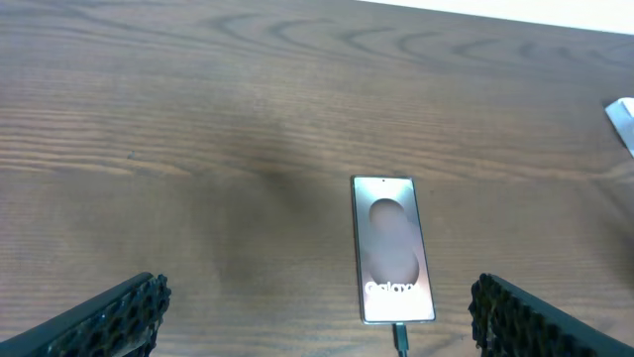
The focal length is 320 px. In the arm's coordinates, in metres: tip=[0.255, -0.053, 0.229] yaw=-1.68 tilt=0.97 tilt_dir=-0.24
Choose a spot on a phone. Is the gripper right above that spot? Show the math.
Phone: pixel (394, 287)
Spot straight below the gripper: (271, 335)
Gap right in the picture ≈ 0.125 m
Gap up in the picture ≈ 0.048 m
Picture right, in the arm's axes = (cos(yaw), sin(yaw)) = (cos(-1.68), sin(-1.68)) = (-0.109, -0.994)
Picture up, in the arm's axes = (-sin(yaw), cos(yaw)) = (0.994, -0.109)
Move = gap right × picture right + gap up × picture up = 0.125 × (-0.109, -0.994) + 0.048 × (0.994, -0.109) = (0.034, -0.129) m
Target = tip + move = (0.255, -0.053) + (0.034, -0.129) = (0.289, -0.182) m
Distance to move = √(0.034² + (-0.129)²) = 0.133 m
Lined up (within 0.02 m)? 0.133 ≥ 0.02, so no
